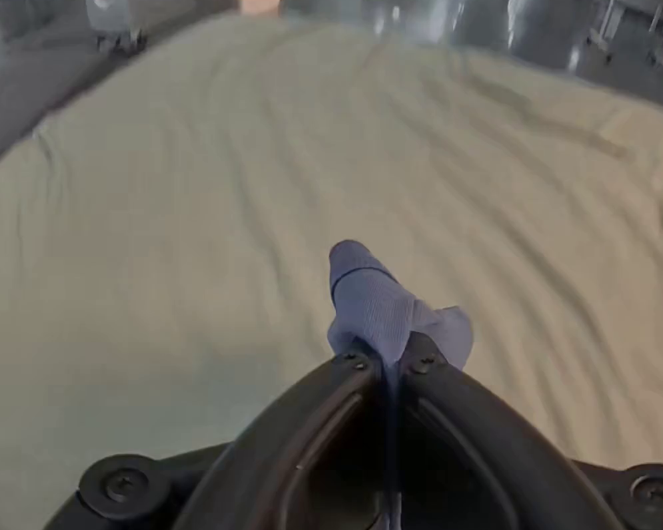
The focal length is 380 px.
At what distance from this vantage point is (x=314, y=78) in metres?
0.64

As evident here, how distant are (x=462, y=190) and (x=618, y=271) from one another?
23.0 centimetres

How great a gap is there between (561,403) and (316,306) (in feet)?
0.82

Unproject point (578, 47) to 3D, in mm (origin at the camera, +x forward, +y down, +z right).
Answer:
(2133, -1625, 1887)

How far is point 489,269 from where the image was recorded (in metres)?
0.39

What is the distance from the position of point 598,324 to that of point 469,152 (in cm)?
30.7

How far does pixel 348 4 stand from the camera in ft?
7.93

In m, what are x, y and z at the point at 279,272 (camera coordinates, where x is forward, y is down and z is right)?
(0.394, 0.009, -0.054)

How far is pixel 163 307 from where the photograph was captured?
0.37 metres

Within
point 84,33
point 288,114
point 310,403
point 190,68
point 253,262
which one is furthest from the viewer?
point 84,33

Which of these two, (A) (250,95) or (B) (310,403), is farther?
(A) (250,95)

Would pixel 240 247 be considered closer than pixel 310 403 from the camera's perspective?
No

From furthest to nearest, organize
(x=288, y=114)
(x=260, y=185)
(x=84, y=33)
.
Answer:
(x=84, y=33) > (x=288, y=114) > (x=260, y=185)

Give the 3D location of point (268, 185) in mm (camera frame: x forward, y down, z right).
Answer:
(469, -97, -81)

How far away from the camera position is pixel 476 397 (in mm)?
78

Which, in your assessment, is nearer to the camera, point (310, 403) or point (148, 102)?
point (310, 403)

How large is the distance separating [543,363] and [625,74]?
284.2 cm

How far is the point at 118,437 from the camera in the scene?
0.954ft

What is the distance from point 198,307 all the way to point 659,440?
47.3 centimetres

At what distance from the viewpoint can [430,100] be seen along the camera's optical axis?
59.9 cm

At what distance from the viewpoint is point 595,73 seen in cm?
185.6

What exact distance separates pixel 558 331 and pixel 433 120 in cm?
38.2

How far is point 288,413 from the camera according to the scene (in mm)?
80
